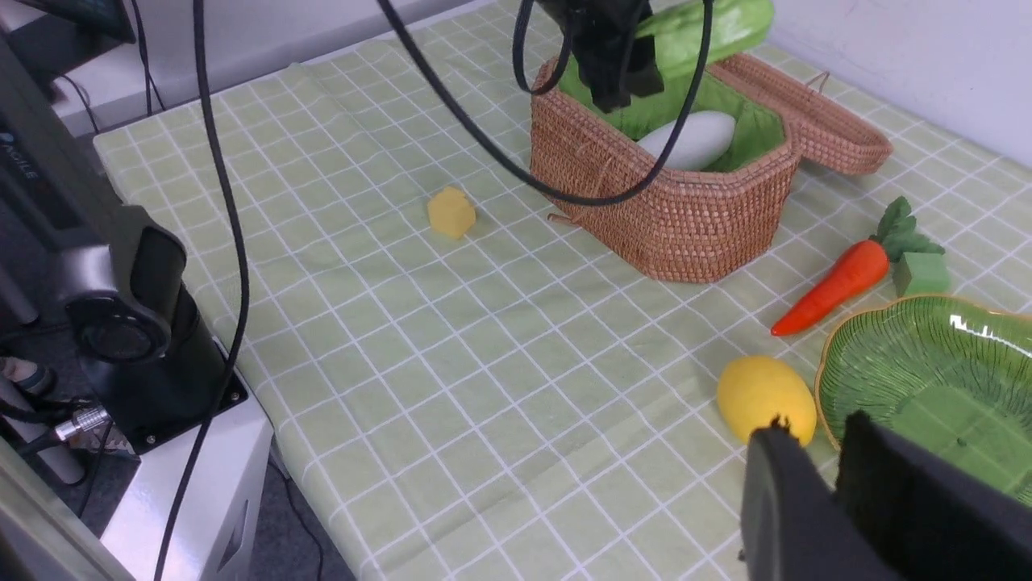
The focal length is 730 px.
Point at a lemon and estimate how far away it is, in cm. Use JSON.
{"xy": [767, 399], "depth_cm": 55.3}
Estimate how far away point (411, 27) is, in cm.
107.8
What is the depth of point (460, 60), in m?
1.009
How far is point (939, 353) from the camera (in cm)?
63.2
